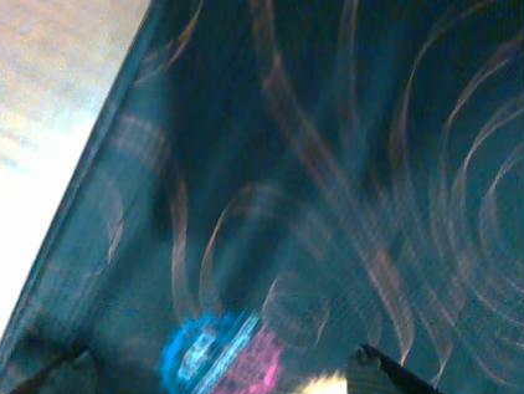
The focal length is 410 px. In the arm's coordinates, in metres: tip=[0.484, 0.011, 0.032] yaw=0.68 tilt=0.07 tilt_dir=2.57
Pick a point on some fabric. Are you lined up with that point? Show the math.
Fabric: at (340, 193)
Spot straight below the gripper: (221, 284)
Gap right in the picture ≈ 0.034 m
Gap up in the picture ≈ 0.032 m
Picture right, in the arm's axes = (cos(yaw), sin(yaw)) = (cos(0.68), sin(0.68)) = (0.778, 0.629)
Picture up, in the arm's axes = (-sin(yaw), cos(yaw)) = (-0.629, 0.778)
Move = gap right × picture right + gap up × picture up = 0.034 × (0.778, 0.629) + 0.032 × (-0.629, 0.778) = (0.006, 0.046) m
Target = tip + move = (0.484, 0.011) + (0.006, 0.046) = (0.490, 0.057) m
Length of the move = √(0.006² + 0.046²) = 0.046 m
Lined up (within 0.02 m)? 0.046 ≥ 0.02, so no
